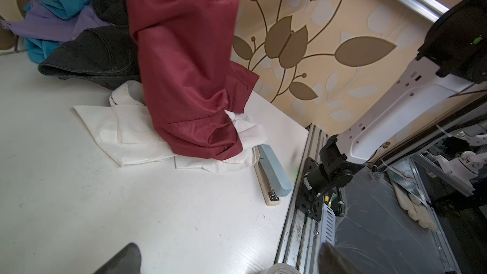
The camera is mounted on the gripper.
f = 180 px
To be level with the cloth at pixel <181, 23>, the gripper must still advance 231 millimetres.
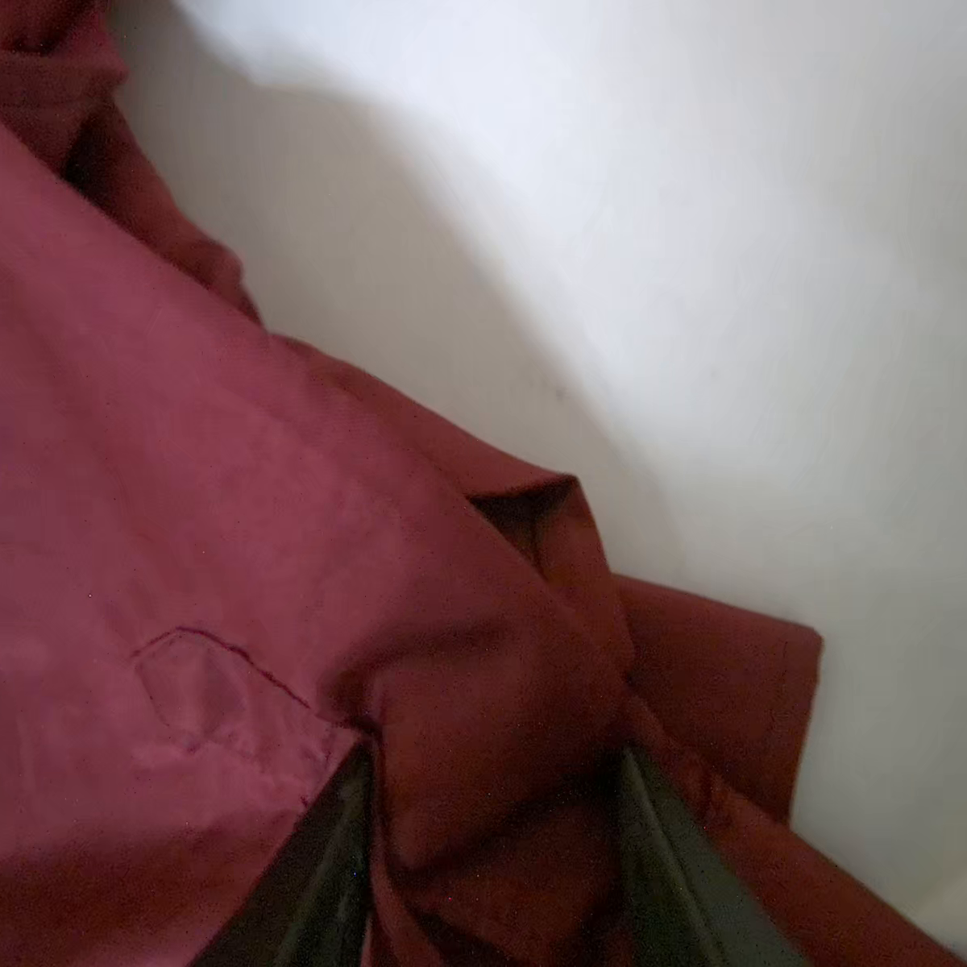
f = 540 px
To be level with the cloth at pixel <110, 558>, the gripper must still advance 32 millimetres.
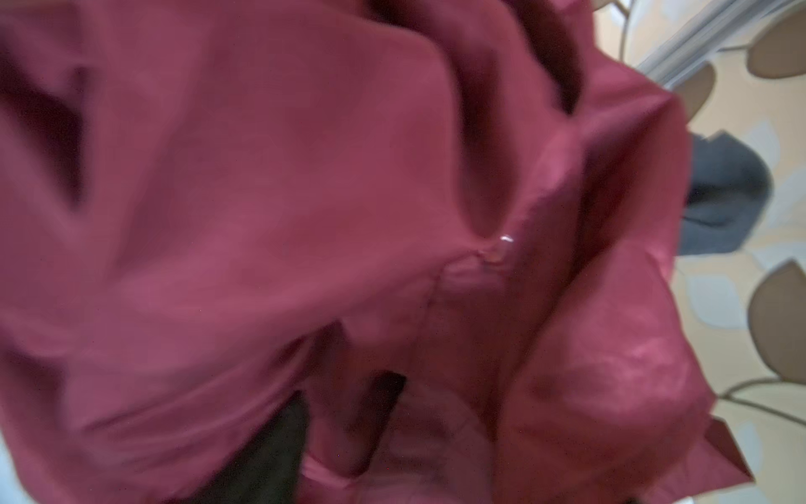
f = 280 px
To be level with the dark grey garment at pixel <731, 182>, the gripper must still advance 104 millimetres.
